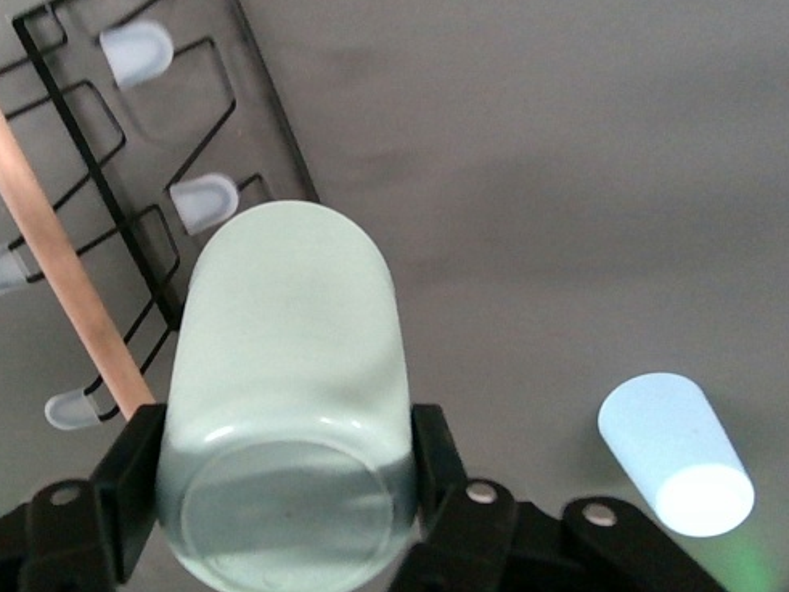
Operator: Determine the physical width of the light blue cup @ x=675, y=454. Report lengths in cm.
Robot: My estimate is 6.5 centimetres.
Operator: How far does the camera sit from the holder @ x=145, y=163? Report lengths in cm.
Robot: Estimated at 40.1 centimetres.
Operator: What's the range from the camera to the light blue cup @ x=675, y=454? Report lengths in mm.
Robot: 376 millimetres, roughly.
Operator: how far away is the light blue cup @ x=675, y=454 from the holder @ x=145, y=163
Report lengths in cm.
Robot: Around 37.6 centimetres.
